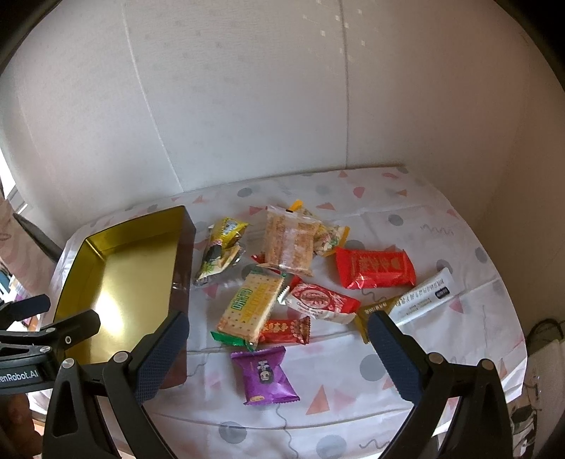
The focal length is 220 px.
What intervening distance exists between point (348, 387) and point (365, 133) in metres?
0.46

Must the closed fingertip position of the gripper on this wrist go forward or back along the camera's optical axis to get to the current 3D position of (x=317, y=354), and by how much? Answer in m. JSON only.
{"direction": "forward", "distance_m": 0.084}

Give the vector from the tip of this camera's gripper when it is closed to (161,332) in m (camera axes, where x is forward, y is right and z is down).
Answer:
(-0.052, -0.052, 0.002)

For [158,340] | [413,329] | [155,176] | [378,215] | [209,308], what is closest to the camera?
[158,340]

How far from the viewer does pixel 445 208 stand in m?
0.34

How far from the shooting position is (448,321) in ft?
0.68

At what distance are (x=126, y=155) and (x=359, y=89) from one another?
0.50 meters

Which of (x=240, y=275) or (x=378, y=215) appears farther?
(x=378, y=215)

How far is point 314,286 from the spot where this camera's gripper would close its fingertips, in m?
0.13

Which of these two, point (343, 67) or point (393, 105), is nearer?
point (343, 67)

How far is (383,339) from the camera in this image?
0.269 feet

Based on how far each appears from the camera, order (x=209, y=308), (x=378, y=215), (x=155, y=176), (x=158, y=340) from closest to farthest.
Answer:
(x=158, y=340), (x=209, y=308), (x=378, y=215), (x=155, y=176)

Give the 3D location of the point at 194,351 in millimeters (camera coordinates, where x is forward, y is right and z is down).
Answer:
(224, -102, 131)

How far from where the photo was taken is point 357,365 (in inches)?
7.78

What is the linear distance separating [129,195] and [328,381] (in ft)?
1.79

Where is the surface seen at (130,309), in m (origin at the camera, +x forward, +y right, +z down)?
(0.262, -0.227, 0.102)

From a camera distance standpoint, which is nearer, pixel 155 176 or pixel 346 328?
pixel 346 328

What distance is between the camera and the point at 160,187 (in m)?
0.43

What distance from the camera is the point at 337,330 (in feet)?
0.75

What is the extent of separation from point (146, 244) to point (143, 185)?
16.6 cm

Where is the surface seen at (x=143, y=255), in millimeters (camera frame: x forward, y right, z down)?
(332, -243, 22)

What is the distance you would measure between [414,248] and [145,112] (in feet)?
1.75

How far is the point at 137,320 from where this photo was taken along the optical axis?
0.824 feet

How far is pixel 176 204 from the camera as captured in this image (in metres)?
0.42

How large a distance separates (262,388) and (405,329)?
0.18m

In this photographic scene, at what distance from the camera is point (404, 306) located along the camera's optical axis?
0.22m

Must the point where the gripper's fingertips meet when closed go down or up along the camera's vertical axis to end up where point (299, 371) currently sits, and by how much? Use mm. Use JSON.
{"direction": "down", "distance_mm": 101}
